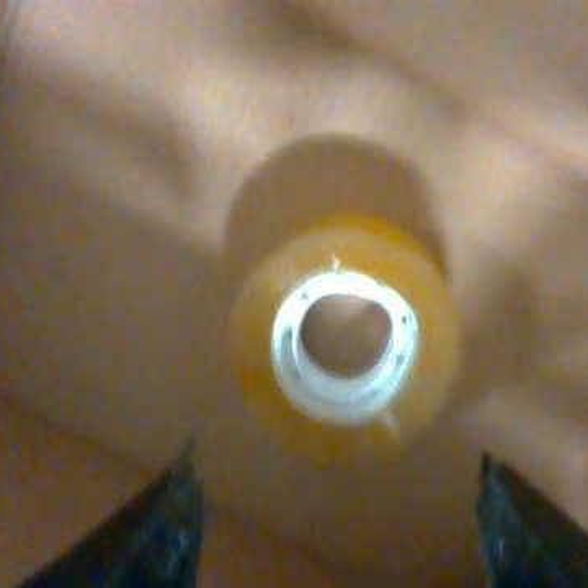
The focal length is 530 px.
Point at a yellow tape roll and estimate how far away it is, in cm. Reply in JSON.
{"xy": [342, 415], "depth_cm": 14.1}
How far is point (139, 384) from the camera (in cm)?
14.9
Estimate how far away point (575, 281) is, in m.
0.13
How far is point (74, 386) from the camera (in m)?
0.15
